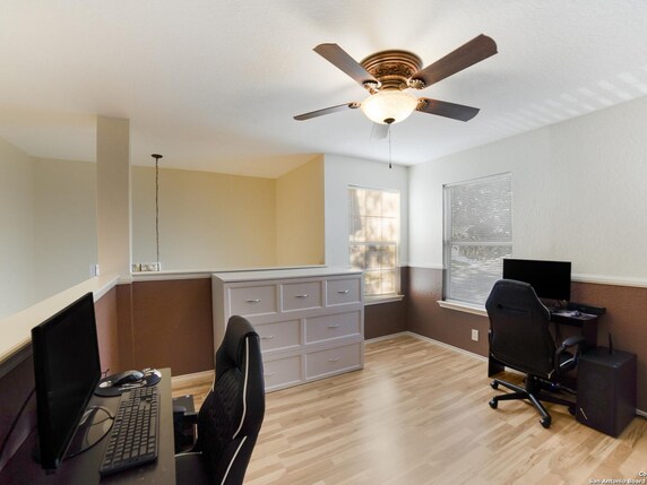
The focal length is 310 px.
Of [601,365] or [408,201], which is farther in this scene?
[408,201]

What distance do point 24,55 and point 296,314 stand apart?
2538 mm

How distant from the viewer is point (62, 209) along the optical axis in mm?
3826

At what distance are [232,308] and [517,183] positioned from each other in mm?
3021

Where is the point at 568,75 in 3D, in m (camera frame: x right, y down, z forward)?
(1.58, -1.08, 1.97)

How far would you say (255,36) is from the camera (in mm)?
1607

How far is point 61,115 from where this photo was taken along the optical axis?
8.39ft

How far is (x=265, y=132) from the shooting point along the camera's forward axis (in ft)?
9.90

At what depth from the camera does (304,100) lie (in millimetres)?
2321

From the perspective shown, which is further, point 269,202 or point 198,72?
point 269,202

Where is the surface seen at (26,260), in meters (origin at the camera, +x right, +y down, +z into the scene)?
(-3.37, 0.21, 3.50)

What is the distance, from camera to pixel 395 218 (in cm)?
435

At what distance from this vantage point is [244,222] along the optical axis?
493 cm

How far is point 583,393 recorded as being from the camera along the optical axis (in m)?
2.22

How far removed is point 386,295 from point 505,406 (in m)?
1.95

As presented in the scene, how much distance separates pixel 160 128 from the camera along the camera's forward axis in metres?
2.89

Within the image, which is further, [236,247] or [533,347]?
[236,247]

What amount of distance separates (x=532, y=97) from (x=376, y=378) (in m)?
2.75

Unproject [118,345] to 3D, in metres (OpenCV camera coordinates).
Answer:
(-1.82, 0.91, 2.72)

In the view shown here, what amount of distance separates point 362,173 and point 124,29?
2890 mm

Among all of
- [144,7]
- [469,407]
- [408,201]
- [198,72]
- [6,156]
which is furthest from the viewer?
[408,201]

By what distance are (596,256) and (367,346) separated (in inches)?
99.3

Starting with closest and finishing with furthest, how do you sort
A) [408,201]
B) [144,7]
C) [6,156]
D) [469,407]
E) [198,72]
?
[144,7] → [198,72] → [469,407] → [6,156] → [408,201]
